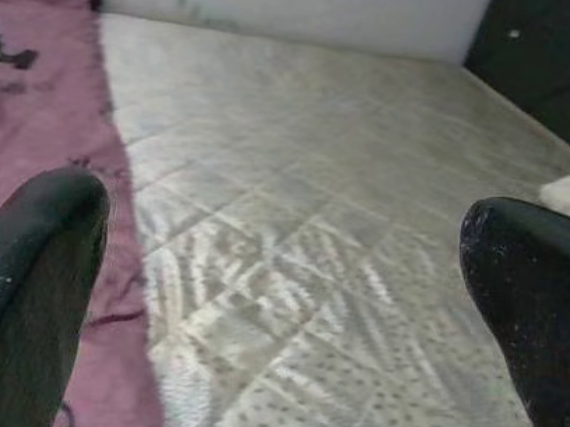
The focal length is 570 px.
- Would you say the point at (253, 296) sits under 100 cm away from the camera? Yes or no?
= Yes.
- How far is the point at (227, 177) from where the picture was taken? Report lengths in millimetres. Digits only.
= 843
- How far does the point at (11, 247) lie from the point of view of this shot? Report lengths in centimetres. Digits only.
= 6.9
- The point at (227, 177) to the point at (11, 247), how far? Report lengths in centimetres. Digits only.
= 77.9
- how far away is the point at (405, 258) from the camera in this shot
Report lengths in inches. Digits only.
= 31.4
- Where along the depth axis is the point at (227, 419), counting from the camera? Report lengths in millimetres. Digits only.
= 514
